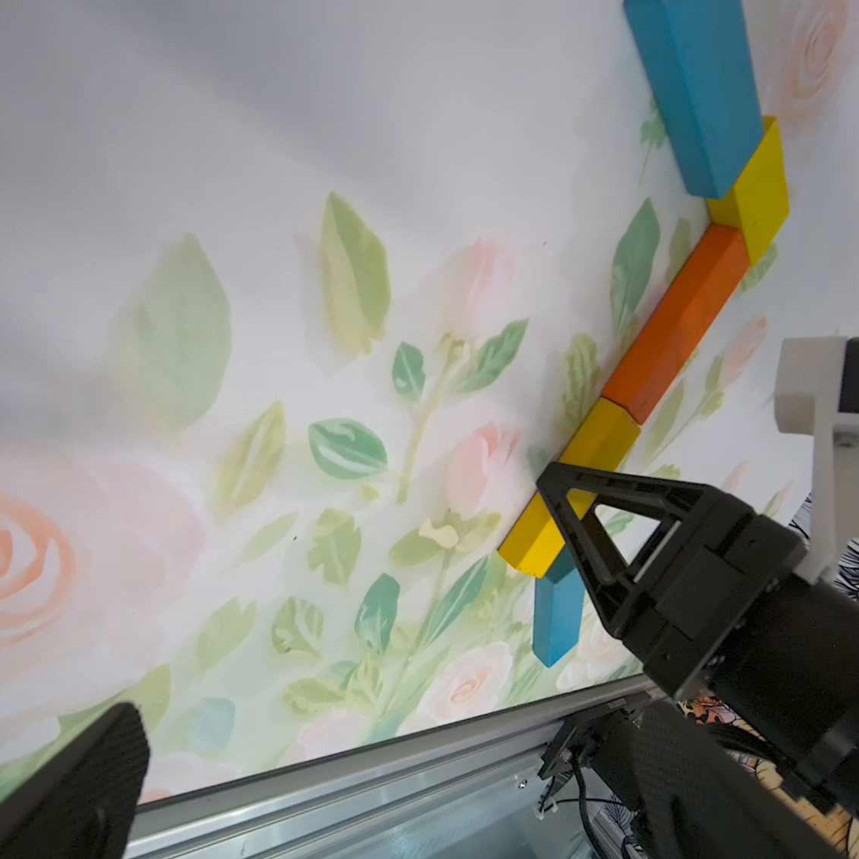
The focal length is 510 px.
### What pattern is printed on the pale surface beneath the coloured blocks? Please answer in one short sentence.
The surface bears a floral pattern of pink blossoms and green leaves.

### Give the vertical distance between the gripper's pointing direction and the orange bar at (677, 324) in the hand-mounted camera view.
up 2.9 cm

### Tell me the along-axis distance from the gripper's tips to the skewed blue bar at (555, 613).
approximately 16.2 cm

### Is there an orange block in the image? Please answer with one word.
Yes

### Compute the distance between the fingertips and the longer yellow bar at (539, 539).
approximately 16.5 cm

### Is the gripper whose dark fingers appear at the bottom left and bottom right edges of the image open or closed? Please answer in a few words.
It is open.

